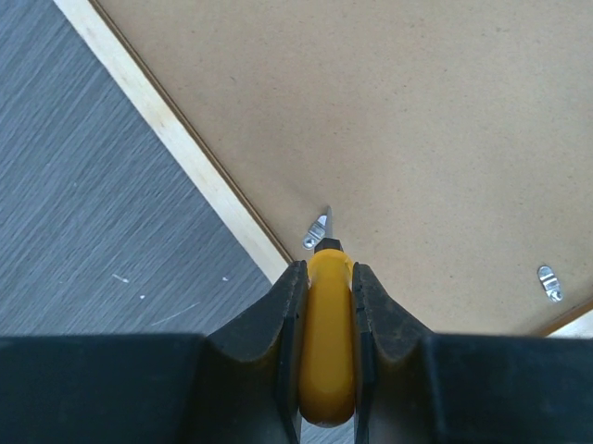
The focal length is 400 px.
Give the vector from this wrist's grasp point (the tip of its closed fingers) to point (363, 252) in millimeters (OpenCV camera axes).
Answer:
(28, -1, 84)

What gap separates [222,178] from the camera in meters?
0.22

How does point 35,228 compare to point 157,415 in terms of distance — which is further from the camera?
point 35,228

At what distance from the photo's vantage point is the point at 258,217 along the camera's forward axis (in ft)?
0.77

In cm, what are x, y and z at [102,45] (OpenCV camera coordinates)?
(-10.0, -9.1, 21.6)

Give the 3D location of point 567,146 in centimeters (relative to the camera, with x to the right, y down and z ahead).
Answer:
(14.7, -4.1, 20.3)

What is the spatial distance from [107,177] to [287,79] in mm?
122

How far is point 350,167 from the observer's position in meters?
0.22

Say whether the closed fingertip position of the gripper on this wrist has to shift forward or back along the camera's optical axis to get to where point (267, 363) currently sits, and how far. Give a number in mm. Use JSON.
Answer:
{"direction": "back", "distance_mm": 97}

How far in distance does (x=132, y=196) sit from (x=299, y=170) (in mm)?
103

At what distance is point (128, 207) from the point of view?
0.25 m

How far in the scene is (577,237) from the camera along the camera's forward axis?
0.694ft

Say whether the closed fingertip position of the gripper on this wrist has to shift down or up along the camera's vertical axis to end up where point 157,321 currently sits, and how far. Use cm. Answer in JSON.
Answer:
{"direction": "down", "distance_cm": 4.5}

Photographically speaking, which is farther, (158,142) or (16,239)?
(16,239)

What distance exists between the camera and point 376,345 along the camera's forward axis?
0.238 ft

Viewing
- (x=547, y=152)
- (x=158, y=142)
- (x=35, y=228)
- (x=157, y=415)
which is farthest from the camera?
(x=35, y=228)

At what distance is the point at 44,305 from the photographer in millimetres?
273

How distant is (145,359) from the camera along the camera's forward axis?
0.112 ft

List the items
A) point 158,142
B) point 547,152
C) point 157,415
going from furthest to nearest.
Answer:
1. point 158,142
2. point 547,152
3. point 157,415

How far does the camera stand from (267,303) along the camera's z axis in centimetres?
10.3

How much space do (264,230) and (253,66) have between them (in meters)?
0.09

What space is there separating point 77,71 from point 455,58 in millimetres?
211

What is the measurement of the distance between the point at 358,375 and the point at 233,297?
189 millimetres

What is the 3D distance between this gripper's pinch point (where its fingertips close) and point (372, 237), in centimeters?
8.8

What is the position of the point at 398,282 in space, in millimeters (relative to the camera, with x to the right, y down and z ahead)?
(61, 36, 233)

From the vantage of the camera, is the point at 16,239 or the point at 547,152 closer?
the point at 547,152

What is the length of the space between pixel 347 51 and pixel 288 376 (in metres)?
0.18
